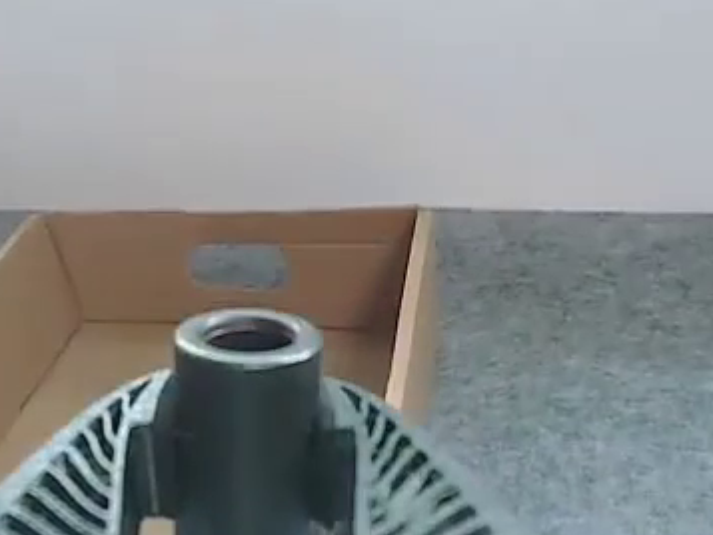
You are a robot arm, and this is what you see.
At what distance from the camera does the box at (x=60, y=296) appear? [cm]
roughly 45 centimeters

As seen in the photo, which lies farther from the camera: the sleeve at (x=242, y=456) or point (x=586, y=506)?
point (x=586, y=506)

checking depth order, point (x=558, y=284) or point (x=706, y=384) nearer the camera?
point (x=706, y=384)

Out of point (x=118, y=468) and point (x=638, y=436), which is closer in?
point (x=118, y=468)

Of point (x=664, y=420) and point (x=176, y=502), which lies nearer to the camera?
point (x=176, y=502)

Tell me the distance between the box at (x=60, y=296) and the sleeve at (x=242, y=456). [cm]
roughly 36 centimeters

